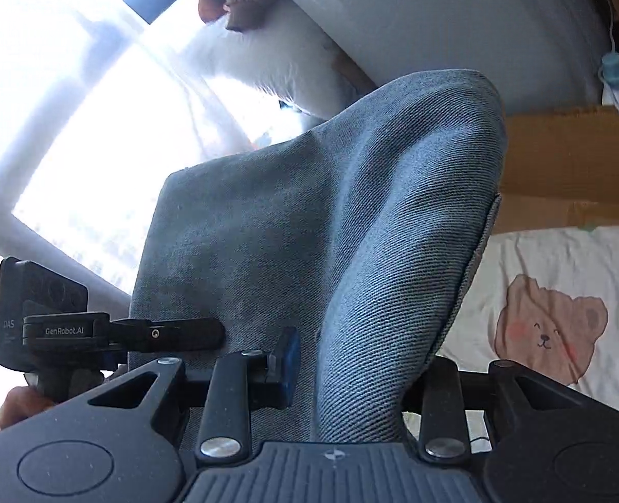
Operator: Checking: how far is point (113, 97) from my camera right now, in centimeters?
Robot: 84.3 cm
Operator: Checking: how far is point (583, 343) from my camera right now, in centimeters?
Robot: 48.6 cm
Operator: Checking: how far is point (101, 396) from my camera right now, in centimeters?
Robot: 7.1 cm
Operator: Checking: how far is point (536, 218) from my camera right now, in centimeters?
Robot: 69.9 cm
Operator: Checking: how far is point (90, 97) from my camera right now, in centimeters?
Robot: 81.5 cm
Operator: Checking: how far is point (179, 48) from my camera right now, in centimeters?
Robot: 88.5 cm
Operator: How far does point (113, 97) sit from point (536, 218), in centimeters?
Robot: 103.6 cm
